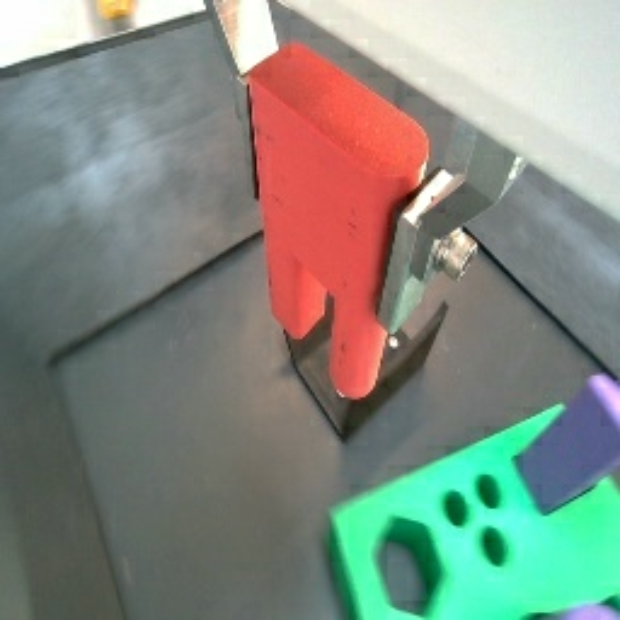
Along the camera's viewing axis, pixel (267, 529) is 32 cm out.
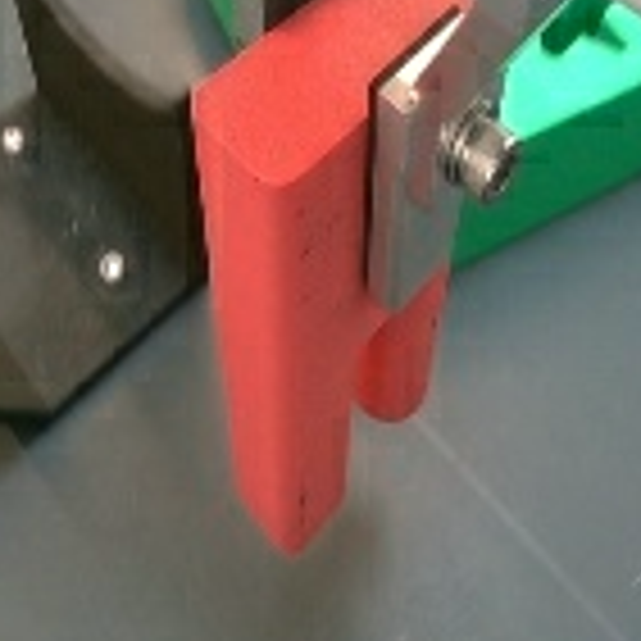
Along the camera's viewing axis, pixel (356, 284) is 15 cm out.
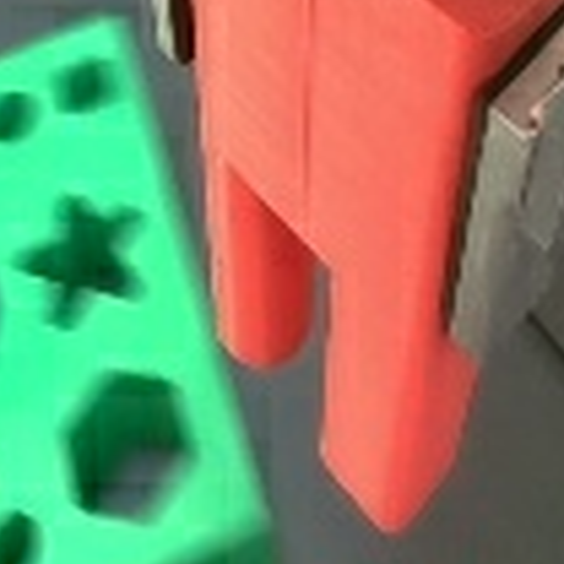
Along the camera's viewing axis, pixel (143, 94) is 49 cm out.
